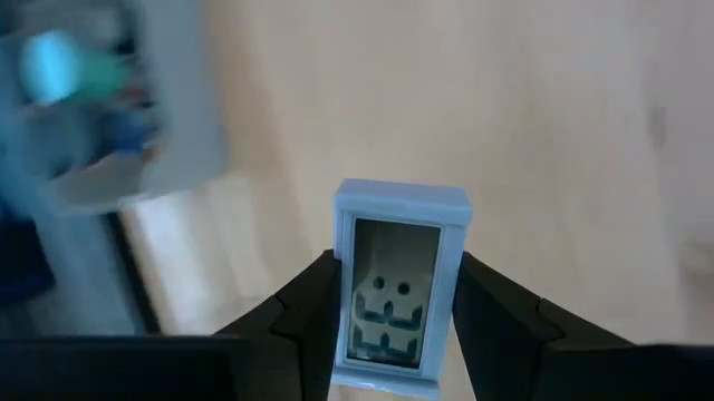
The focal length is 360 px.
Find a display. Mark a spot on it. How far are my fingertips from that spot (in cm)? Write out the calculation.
Where the fingertips would meet: at (393, 267), depth ≈ 11.0 cm
Display: at (395, 245), depth ≈ 9.7 cm
Forward = object depth - fingertip depth = 9.7 - 11.0 = -1.3 cm
Right of the fingertips ≈ -0.1 cm
Down from the fingertips ≈ -0.8 cm
Straight-line distance = √(forward² + right² + down²) = √((-1.3)² + (-0.1)² + (-0.8)²) = 1.5 cm
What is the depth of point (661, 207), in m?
0.20
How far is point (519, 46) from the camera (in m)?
0.21
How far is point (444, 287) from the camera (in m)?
0.10
